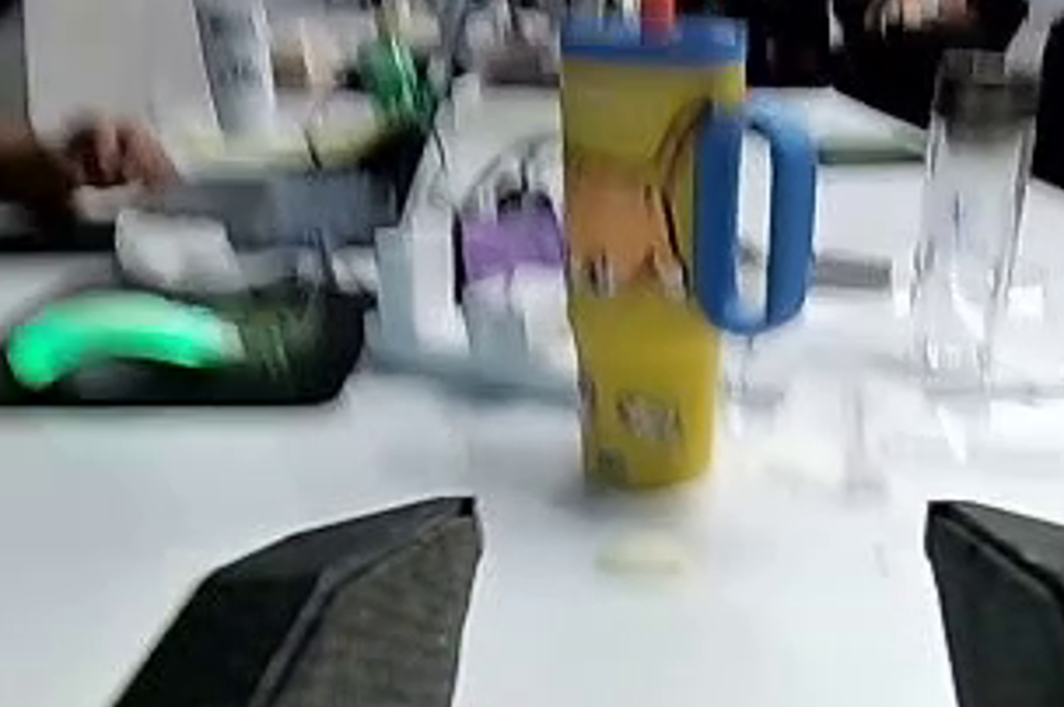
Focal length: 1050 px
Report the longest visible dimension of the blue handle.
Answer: ~9.7 cm
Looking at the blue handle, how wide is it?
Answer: ~5.1 cm
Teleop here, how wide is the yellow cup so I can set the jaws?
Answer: ~11.2 cm
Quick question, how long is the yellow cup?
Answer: ~20.8 cm
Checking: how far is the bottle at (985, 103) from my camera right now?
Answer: ~63.0 cm
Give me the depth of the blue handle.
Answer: ~44.0 cm
